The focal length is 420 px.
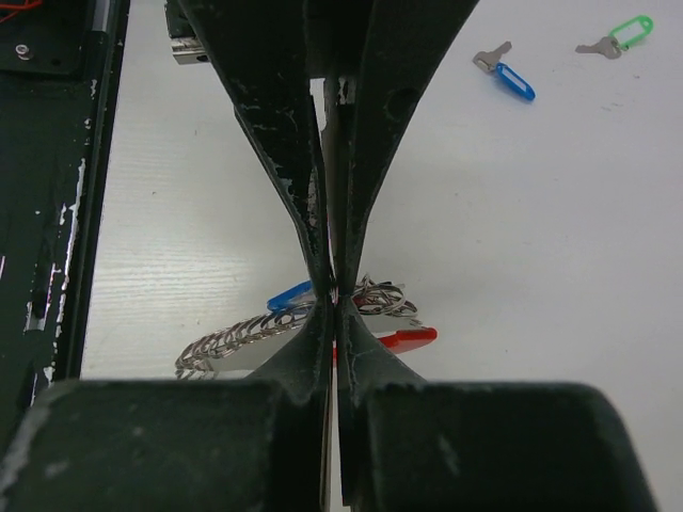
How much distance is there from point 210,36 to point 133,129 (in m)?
0.28

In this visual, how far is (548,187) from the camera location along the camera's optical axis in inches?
14.20

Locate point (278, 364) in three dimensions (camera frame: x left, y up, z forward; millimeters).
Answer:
(13, -22, 87)

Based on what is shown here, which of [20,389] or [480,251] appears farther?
[480,251]

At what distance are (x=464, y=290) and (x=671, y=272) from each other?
0.20 meters

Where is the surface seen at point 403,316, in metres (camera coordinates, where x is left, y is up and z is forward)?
(-0.024, -0.023, 0.162)

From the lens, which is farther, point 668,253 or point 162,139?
point 668,253

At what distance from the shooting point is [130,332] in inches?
10.42

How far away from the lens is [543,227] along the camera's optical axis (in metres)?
0.35

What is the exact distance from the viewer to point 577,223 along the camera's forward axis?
1.162ft

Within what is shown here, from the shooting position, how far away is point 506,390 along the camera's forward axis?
3.4 cm

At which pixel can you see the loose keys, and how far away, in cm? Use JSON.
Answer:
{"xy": [514, 81], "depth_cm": 38.0}

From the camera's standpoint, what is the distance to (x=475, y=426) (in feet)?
0.10

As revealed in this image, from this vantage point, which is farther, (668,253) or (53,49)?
(668,253)

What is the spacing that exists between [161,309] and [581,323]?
31.1 cm

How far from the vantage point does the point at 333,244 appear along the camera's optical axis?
0.439 ft

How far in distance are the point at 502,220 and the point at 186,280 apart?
9.79 inches

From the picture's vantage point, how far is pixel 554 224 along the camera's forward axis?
34.9 centimetres
